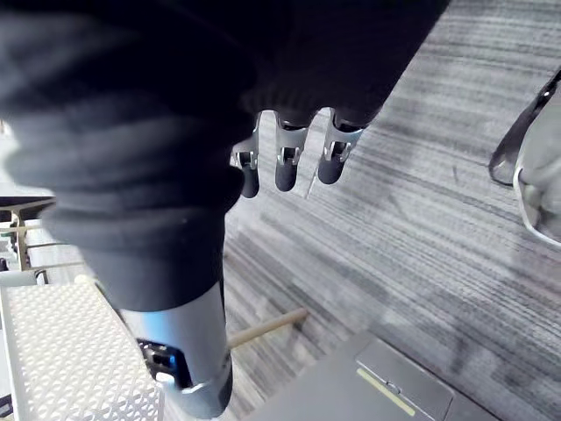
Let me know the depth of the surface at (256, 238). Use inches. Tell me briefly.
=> Along the camera's viewing axis, the surface at (256, 238) is 30.8 in out.
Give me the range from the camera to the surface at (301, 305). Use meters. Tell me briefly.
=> The depth of the surface at (301, 305) is 0.679 m.
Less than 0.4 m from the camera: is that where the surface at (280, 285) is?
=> No.
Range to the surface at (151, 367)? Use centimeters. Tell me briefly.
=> The distance between the lens and the surface at (151, 367) is 7.2 cm.
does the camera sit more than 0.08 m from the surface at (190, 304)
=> No.
